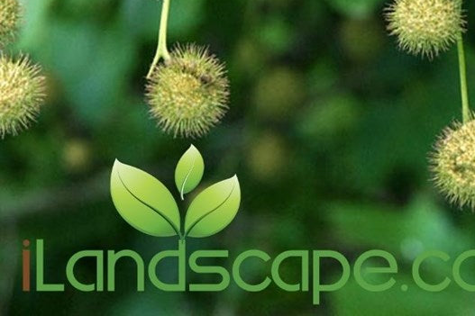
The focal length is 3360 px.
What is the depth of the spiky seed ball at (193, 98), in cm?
84.5
